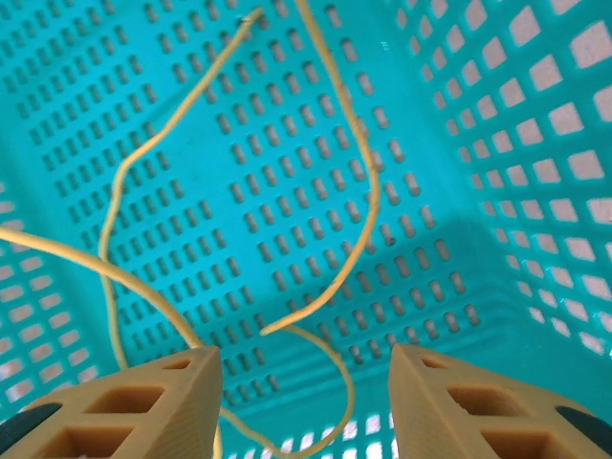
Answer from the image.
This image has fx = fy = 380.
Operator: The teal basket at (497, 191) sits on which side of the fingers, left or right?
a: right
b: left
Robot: a
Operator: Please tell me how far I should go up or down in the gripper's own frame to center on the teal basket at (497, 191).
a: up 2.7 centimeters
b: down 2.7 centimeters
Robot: a
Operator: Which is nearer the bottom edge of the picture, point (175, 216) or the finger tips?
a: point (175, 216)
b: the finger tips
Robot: b
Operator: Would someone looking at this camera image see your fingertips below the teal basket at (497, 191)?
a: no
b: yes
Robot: b
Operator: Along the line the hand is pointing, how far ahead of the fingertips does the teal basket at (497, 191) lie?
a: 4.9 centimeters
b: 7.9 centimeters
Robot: a
